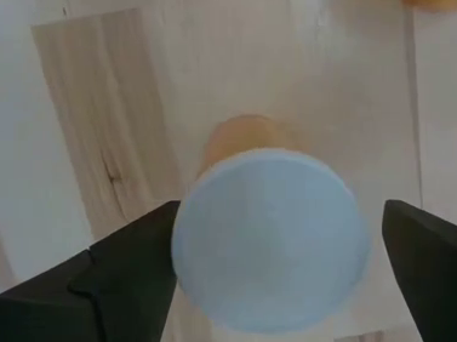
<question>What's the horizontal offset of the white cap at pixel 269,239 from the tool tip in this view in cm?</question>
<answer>Left 0.6 cm</answer>
